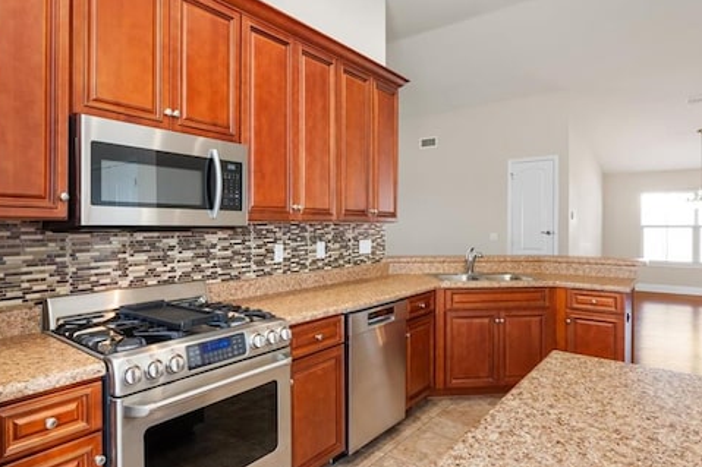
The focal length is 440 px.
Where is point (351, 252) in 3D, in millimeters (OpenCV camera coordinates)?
(-5, 143, 3416)

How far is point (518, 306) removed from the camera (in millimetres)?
3392

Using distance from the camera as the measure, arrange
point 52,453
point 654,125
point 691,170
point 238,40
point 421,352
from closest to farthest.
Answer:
point 52,453 → point 238,40 → point 421,352 → point 654,125 → point 691,170

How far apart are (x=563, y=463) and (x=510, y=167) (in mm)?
6151

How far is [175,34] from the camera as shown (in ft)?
6.19

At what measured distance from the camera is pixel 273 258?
2747 mm

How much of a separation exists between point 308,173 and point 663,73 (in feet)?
16.8

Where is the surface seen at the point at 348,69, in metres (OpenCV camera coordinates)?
(-0.02, -1.10, 2.90)

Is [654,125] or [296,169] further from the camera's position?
[654,125]

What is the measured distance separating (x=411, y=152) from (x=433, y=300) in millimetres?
4472

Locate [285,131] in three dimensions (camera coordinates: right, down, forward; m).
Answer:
(-0.37, -0.58, 2.44)

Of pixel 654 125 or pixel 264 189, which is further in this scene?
pixel 654 125

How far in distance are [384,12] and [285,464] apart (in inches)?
130

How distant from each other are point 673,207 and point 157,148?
33.4ft

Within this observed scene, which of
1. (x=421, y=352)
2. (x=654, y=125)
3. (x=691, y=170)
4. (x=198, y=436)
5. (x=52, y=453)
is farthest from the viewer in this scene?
(x=691, y=170)

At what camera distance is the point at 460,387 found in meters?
3.37

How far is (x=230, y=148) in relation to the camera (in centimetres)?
208

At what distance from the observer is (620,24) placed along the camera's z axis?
4.44 meters

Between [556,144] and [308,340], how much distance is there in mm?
5282

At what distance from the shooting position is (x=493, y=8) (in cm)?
410

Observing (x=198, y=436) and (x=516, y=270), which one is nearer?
(x=198, y=436)

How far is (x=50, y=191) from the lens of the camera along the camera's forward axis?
1512 millimetres

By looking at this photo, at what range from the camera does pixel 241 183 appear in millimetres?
2128
